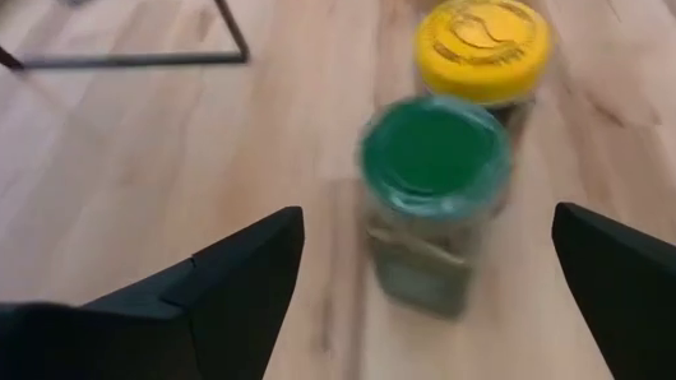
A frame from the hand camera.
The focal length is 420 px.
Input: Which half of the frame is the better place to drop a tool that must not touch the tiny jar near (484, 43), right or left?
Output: left
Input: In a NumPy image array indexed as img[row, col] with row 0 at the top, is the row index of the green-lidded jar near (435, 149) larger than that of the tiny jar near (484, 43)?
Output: yes
